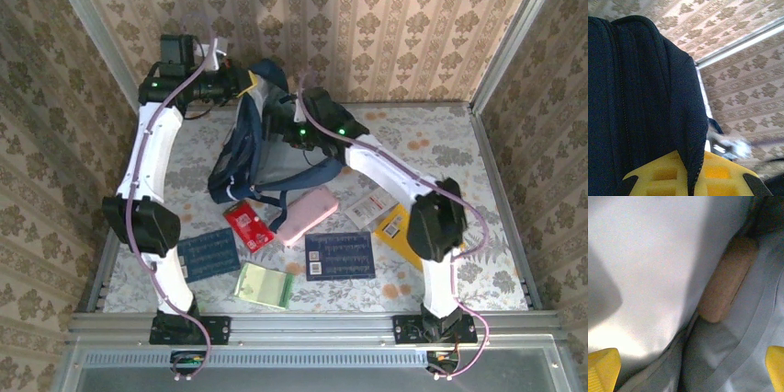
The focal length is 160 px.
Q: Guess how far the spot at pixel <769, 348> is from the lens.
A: 89 mm.
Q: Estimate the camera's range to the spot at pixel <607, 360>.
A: 83 mm.
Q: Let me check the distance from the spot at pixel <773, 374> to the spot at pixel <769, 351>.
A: 12 mm.
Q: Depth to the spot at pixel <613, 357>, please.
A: 88 mm.
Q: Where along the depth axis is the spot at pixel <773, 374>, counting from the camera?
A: 85 mm.
